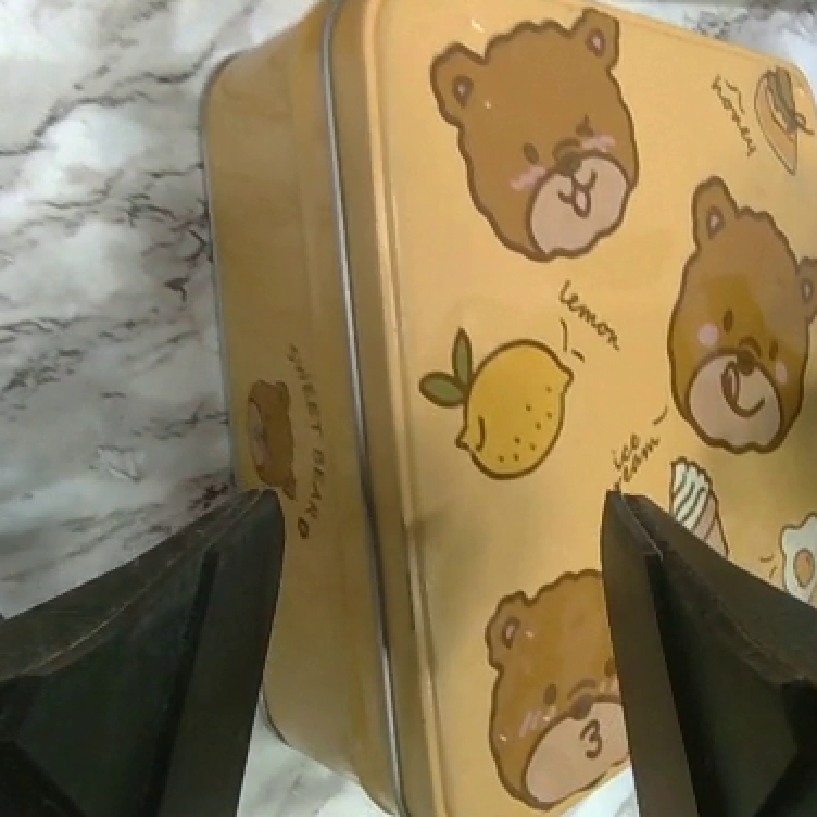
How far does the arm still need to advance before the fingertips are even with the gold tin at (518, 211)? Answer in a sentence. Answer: The gripper's remaining advance to be level with the gold tin at (518, 211) is 0.063 meters.
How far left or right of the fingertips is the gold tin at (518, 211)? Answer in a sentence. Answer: Seen from the wrist camera, the gold tin at (518, 211) is offset from the fingertips by 0.015 meters to the right.
